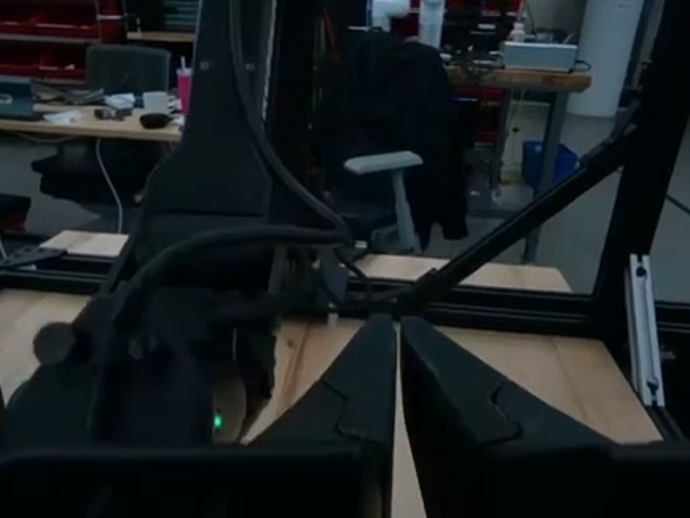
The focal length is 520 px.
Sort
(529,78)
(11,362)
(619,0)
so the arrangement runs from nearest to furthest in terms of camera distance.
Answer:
(11,362)
(529,78)
(619,0)

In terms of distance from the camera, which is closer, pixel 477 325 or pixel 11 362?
pixel 11 362

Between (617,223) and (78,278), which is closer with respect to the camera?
(617,223)

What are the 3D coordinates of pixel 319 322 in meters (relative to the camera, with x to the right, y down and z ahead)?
(-0.029, 0.072, 0.589)

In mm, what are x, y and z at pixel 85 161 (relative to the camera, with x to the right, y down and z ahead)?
(-1107, -414, 2191)

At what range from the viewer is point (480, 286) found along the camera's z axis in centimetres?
64.7

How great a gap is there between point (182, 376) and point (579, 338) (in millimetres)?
532

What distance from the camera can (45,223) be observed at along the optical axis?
2.467 m

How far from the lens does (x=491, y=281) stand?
687 mm

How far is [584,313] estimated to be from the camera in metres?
0.599

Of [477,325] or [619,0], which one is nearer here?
[477,325]

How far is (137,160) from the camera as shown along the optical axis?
218.8cm

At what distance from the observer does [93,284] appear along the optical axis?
2.060ft

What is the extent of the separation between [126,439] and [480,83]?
2.338 m

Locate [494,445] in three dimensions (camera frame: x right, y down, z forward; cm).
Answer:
(1.7, 2.1, 5.7)

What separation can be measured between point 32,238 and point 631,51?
185.12 inches

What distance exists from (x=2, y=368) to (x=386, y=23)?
6.714ft

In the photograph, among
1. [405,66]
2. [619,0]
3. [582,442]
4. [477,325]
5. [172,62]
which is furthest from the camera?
[619,0]

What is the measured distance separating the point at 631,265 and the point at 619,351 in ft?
0.312

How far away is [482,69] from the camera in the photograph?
2.246 m

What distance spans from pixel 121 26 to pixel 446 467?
16.578ft

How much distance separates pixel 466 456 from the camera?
0.063 m

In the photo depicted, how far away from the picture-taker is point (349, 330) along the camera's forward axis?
57.8cm
